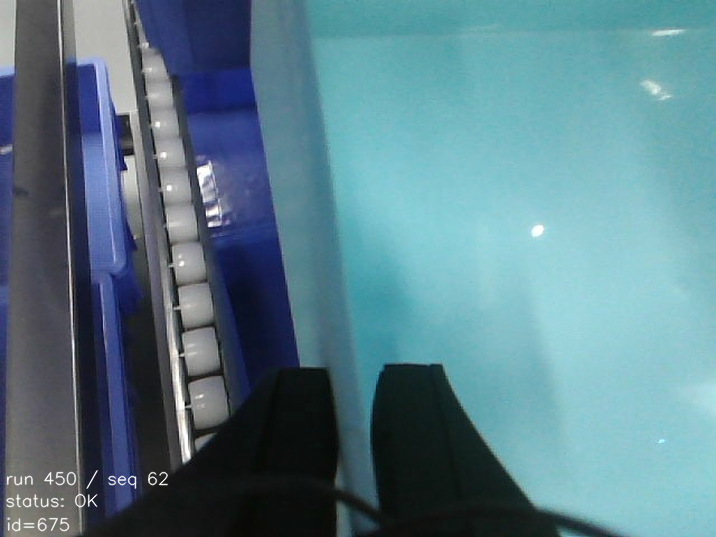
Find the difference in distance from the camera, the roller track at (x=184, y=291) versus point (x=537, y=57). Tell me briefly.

I'd say 18.6 centimetres.

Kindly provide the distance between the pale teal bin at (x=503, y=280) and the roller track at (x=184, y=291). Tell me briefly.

~27.5 centimetres

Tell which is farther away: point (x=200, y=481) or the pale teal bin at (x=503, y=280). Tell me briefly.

The pale teal bin at (x=503, y=280) is the more distant one.

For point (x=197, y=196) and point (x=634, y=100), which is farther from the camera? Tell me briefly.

Point (x=197, y=196) is deeper.

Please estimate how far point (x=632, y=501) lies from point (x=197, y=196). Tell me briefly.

They're about 38.8 centimetres apart.

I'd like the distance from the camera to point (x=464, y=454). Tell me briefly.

8.0 centimetres or so.

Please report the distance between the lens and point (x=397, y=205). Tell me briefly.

Point (x=397, y=205) sits about 21.8 centimetres away.

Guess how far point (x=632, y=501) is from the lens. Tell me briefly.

Around 20.3 centimetres.

